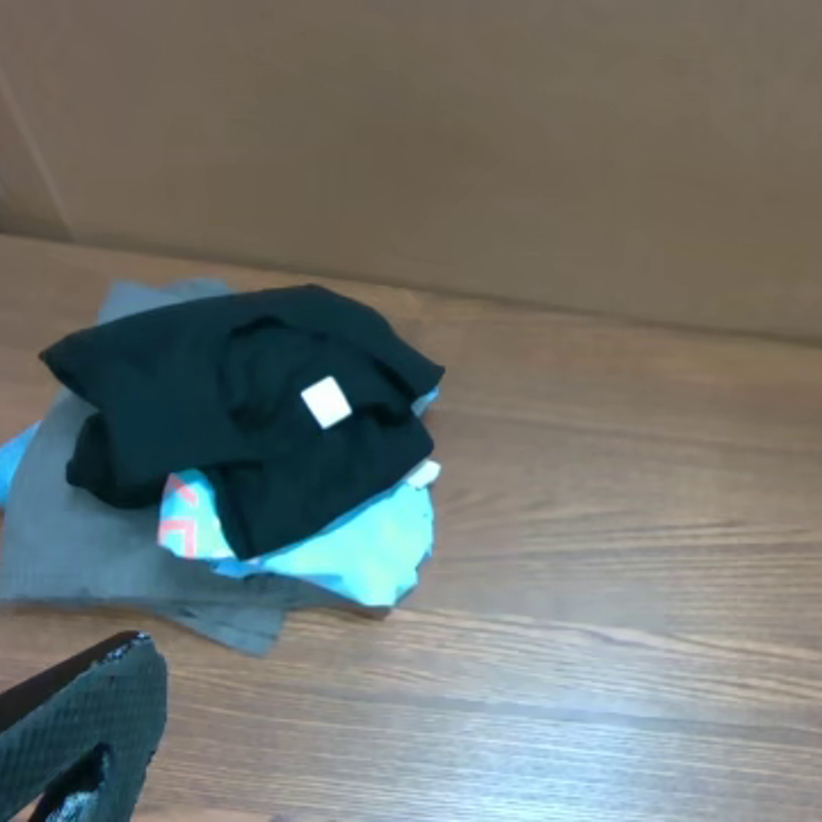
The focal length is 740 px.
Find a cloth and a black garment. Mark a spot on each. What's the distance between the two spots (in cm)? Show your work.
Cloth: pixel (85, 560), depth ≈ 54.5 cm
Black garment: pixel (190, 373), depth ≈ 52.8 cm
Gap across the image ≈ 16.2 cm
Depth gap = 54.5 - 52.8 = 1.7 cm
Straight-line distance = √(gap across the image² + depth gap²) = √(16.2² + 1.7²) = 16.3 cm
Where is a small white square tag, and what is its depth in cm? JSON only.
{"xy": [323, 398], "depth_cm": 57.3}
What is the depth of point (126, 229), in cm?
80.4
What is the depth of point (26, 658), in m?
0.555
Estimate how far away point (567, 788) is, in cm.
55.8
